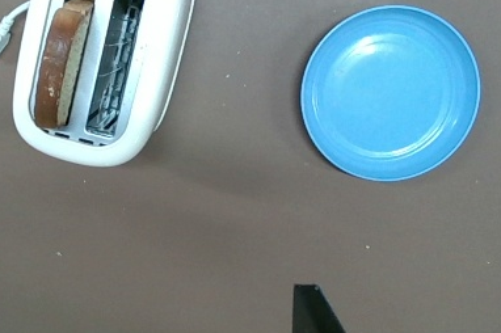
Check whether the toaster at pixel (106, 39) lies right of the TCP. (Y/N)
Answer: N
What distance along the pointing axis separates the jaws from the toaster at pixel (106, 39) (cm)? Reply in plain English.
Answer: In the gripper's forward direction, the gap from the tips to the toaster at pixel (106, 39) measures 28.4 centimetres.
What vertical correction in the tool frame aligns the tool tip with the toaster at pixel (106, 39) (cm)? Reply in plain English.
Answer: The gripper-frame vertical offset from the gripper line to the toaster at pixel (106, 39) comes out to 9.3 centimetres up.
